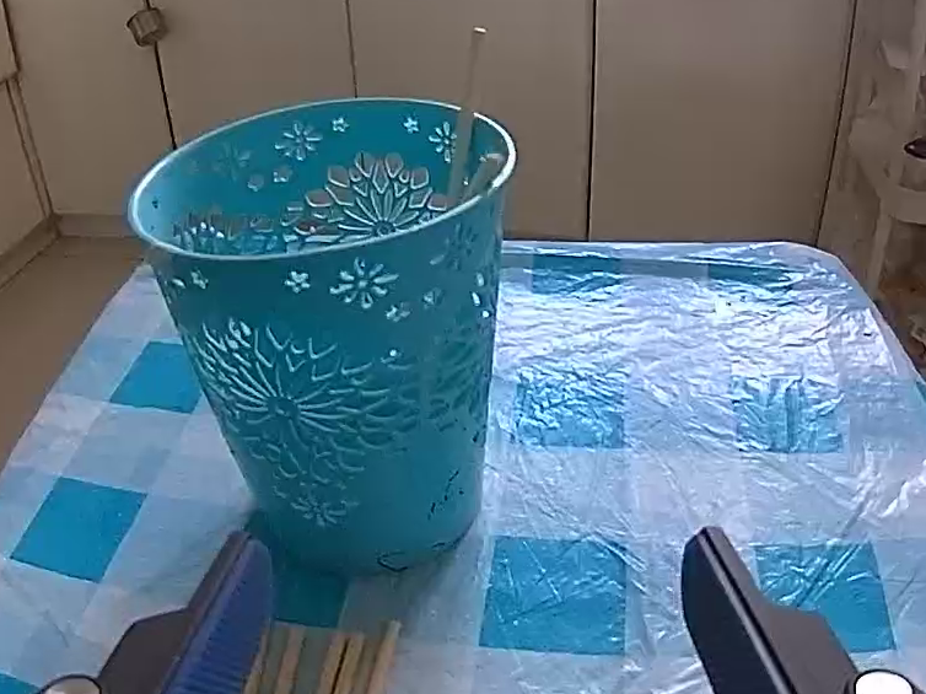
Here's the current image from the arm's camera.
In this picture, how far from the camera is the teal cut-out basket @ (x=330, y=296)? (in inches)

~8.0 in

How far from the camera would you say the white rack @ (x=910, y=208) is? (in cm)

~77.0 cm

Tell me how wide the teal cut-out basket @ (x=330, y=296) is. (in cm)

~10.6 cm

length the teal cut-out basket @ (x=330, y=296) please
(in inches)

~7.2 in

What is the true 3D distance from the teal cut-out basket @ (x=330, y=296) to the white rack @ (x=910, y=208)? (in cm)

~80.3 cm

